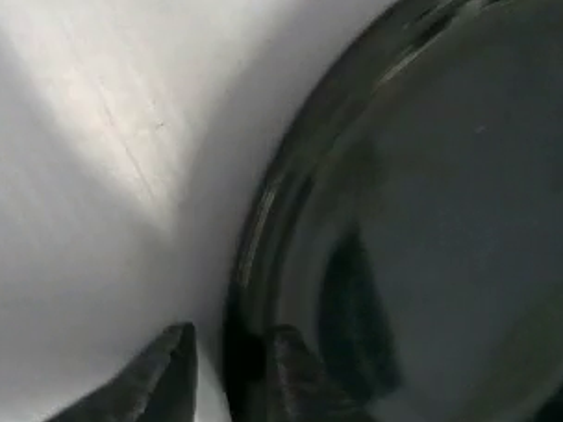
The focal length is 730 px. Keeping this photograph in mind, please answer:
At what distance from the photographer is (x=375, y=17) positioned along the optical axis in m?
0.15

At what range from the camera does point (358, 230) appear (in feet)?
0.50

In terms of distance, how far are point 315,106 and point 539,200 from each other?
6.7cm

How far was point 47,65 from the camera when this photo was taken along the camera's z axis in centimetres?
12.1

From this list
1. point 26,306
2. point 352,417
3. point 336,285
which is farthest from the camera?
point 336,285

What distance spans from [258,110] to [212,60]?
1.4 cm

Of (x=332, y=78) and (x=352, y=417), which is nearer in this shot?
(x=352, y=417)

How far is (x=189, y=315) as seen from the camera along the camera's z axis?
0.15 meters

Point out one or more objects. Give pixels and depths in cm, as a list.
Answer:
- black plate (506,217): 17.4 cm

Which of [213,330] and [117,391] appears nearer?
[117,391]

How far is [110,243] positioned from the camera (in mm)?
135

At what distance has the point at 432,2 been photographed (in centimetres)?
14.8

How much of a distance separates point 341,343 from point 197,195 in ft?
0.15

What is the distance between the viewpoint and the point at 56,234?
0.425ft

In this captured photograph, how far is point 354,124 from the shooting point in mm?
146

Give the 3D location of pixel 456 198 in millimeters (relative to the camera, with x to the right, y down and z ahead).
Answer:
(39, -2, 164)

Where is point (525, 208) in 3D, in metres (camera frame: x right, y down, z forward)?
(0.058, 0.000, 0.176)

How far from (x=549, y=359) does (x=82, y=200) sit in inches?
5.34
